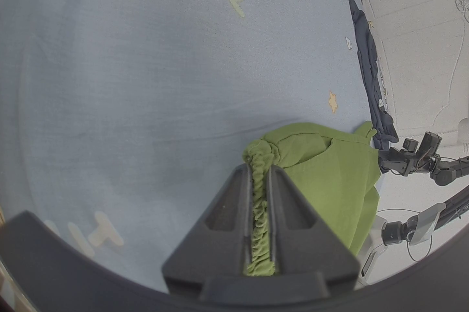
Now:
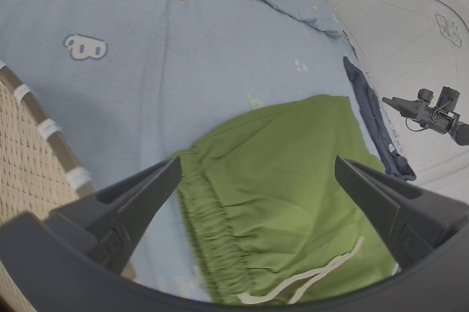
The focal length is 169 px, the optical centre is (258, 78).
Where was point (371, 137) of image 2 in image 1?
[364, 85]
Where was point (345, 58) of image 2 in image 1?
out of view
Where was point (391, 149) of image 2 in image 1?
[380, 104]
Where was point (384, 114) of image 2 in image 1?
[378, 68]
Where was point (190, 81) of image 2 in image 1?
out of view
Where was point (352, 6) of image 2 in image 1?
out of view
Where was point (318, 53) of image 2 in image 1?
out of view
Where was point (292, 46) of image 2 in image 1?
out of view
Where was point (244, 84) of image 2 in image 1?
out of view
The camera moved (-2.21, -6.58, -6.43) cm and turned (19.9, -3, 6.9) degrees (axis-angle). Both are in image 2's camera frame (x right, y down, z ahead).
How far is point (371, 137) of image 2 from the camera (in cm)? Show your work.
In image 1: (364, 85)
Lens distortion: too large to triangulate
Estimated depth ≈ 48.7 cm
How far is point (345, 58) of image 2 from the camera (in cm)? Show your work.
In image 1: out of view, so can't triangulate
Estimated depth ≈ 72.0 cm
